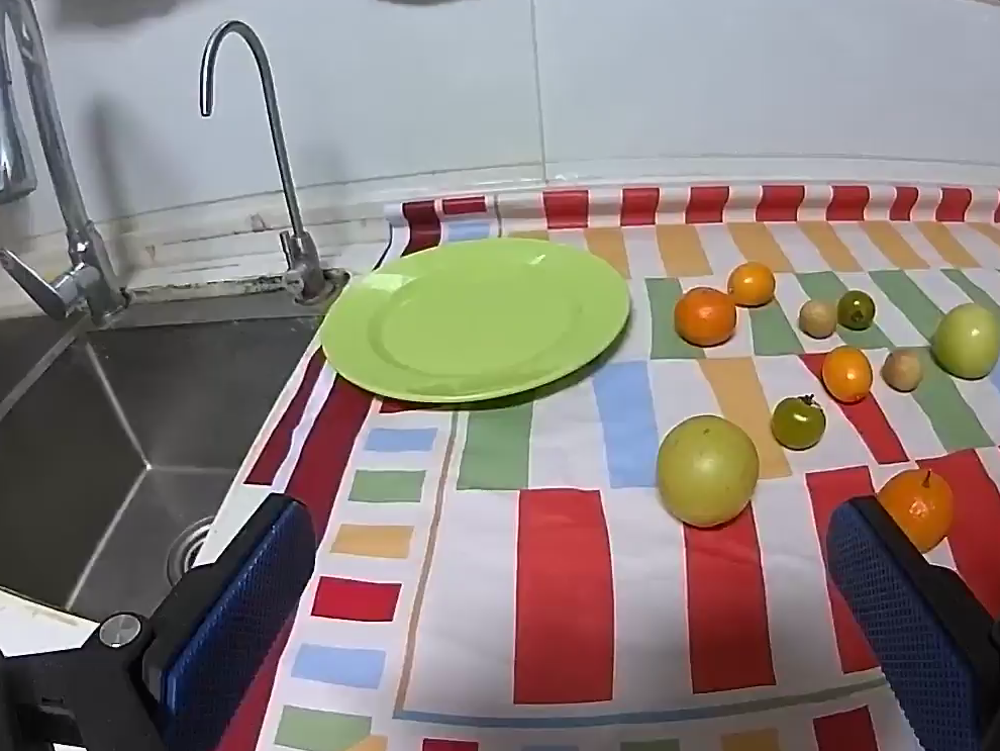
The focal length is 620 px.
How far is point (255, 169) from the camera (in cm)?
57.9
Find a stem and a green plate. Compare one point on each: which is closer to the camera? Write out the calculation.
Stem: pixel (927, 479), depth ~ 24.3 cm
Green plate: pixel (478, 324), depth ~ 44.5 cm
Depths: 24.3 < 44.5
Closer: stem
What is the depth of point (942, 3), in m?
0.485
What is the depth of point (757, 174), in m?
0.584
